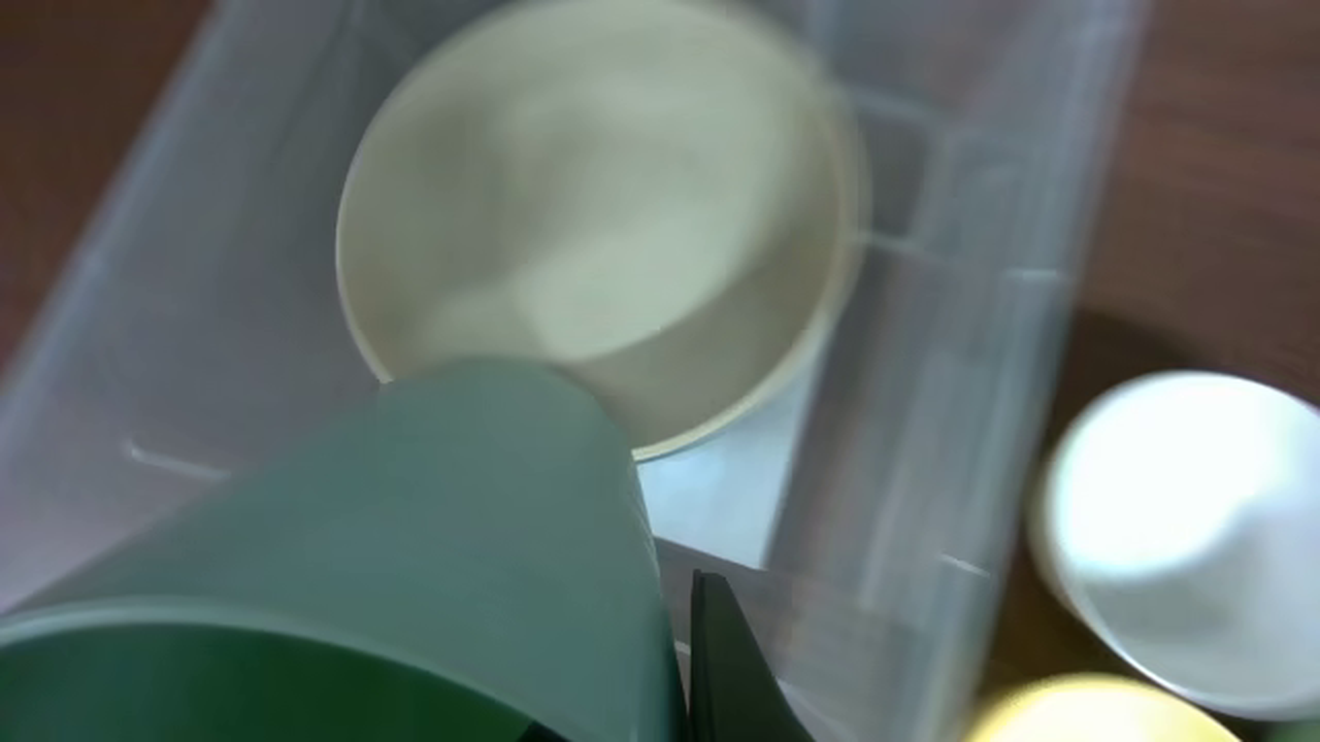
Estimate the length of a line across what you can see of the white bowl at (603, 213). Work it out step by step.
Real span: about 20.5 cm
Opposite edges: (366, 136), (851, 280)
Span in pixels = sqrt((851 - 366)^2 + (280 - 136)^2) = 506 px
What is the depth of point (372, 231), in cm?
28.0
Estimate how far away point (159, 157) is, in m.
0.372
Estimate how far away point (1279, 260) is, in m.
0.314
